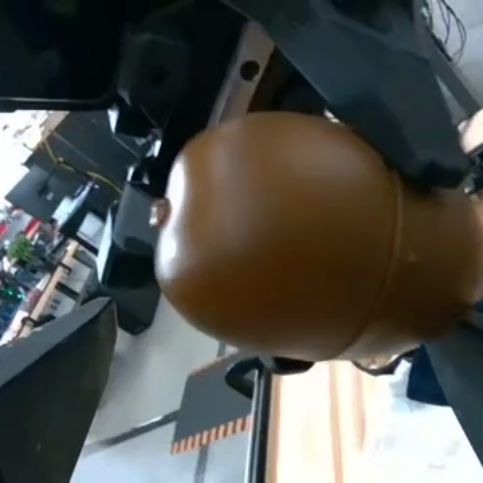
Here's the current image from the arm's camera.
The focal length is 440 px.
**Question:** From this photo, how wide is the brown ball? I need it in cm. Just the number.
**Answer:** 4.0

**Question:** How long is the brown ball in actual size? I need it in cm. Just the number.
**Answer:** 5.8

